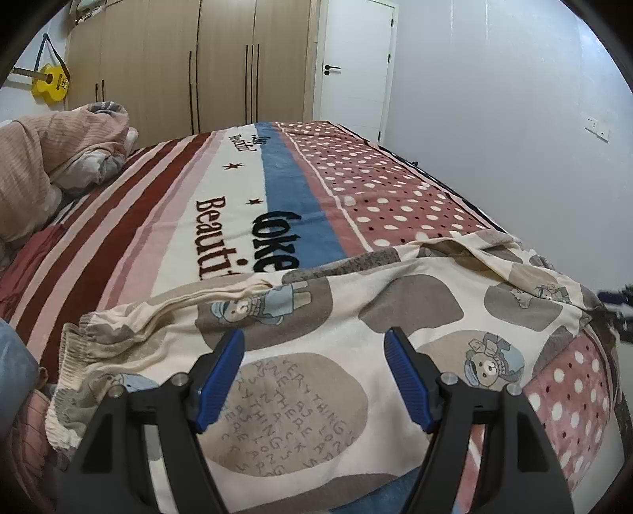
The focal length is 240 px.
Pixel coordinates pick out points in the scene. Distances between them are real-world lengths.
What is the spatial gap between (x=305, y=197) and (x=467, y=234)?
257 millimetres

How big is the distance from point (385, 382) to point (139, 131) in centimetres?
215.5

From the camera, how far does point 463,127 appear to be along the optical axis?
1437mm

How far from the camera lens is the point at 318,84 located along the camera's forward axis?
1.972m

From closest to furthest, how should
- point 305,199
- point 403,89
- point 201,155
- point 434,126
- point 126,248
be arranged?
point 126,248 < point 305,199 < point 201,155 < point 434,126 < point 403,89

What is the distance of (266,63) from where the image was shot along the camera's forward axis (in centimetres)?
131.5

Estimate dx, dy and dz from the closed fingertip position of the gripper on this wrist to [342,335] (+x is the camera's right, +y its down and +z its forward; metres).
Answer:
(0.021, 0.018, 0.050)

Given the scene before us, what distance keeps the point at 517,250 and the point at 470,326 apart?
235mm

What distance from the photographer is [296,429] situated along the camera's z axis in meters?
0.125

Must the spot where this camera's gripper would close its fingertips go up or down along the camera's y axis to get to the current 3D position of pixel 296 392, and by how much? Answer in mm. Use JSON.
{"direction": "down", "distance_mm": 51}

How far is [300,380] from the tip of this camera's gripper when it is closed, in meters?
0.052

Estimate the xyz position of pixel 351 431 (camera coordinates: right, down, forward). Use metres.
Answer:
(0.022, 0.097, 0.118)

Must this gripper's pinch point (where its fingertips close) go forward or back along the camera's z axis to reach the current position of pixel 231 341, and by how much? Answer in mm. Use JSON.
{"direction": "back", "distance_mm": 30}

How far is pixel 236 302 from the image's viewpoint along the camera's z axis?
18.4 centimetres

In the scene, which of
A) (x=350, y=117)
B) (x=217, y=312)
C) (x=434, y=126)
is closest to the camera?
(x=217, y=312)

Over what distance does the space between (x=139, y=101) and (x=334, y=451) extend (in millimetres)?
2183

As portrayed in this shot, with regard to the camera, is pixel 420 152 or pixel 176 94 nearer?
pixel 176 94

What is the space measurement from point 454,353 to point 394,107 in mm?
2856

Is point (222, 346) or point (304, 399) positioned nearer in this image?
point (222, 346)

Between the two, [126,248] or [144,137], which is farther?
[144,137]

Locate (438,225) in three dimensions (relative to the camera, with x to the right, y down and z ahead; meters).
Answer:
(0.186, -0.062, 0.329)

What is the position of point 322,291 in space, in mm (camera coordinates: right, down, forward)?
(6, 20, 194)

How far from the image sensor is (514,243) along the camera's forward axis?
296 mm

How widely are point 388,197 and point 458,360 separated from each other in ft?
1.022

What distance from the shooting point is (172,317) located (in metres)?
0.170

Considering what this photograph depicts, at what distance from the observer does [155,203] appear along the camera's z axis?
381 mm

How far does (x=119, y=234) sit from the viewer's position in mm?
300
